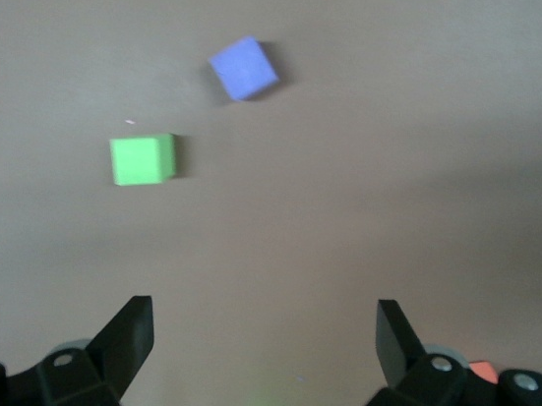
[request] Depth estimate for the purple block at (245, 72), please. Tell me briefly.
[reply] Close to 46.9cm.
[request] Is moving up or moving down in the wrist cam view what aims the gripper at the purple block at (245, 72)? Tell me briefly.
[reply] Up from the camera's view.
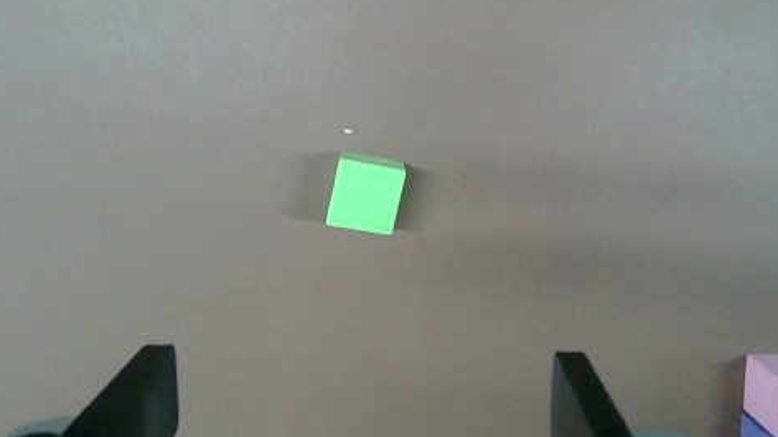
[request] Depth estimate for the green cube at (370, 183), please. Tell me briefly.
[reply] Close to 56.2cm.
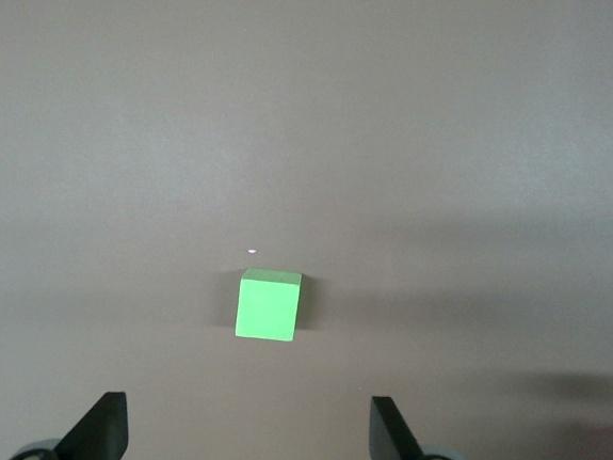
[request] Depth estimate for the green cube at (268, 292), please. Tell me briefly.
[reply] Close to 41.3cm.
